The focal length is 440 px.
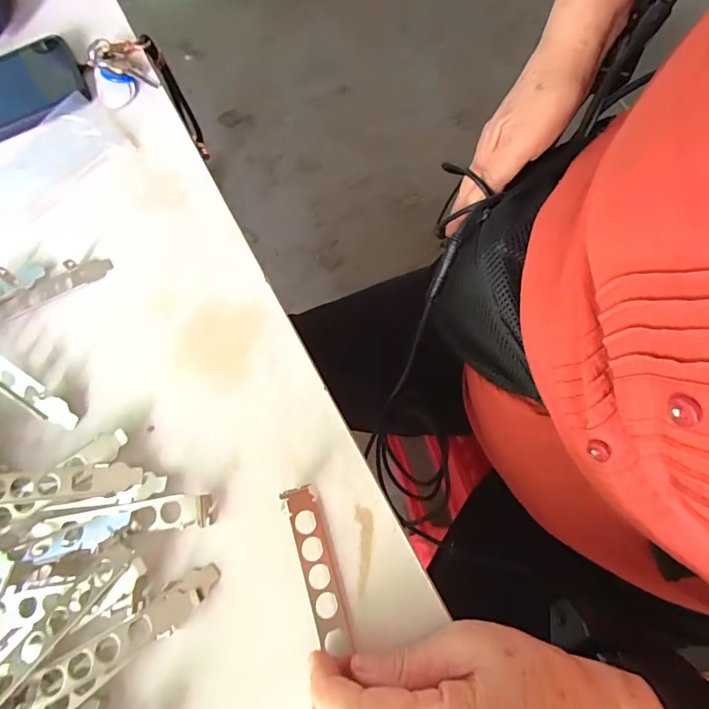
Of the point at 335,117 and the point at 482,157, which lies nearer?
the point at 482,157

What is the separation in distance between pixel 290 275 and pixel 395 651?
95.1 centimetres

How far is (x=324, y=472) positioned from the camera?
11.02 inches

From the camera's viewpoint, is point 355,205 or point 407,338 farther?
point 355,205

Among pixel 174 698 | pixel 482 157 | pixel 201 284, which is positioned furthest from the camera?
pixel 482 157

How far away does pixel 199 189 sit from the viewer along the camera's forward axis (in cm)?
34.0

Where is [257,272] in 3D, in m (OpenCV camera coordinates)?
(-0.071, -0.059, 0.322)

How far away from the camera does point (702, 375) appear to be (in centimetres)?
17.0

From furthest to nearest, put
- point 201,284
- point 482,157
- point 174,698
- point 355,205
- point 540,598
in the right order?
point 355,205 → point 540,598 → point 482,157 → point 201,284 → point 174,698

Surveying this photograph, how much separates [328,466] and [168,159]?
10.57 inches

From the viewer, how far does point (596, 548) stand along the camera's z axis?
0.34m

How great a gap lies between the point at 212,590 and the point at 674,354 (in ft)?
0.88

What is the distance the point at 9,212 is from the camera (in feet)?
1.11

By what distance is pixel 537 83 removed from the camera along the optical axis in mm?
315

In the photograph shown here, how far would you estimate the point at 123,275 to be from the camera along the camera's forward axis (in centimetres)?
32.5

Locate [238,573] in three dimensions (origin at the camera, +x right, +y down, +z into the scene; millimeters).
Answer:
(-70, 132, 268)

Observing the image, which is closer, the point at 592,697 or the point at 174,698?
the point at 592,697

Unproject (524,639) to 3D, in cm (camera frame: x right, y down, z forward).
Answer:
(8.8, 14.6, 22.7)

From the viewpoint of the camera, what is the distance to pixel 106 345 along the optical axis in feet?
1.02

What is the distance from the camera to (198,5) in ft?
4.37

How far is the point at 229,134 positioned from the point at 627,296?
1258 millimetres

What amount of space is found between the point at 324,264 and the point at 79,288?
0.83 meters
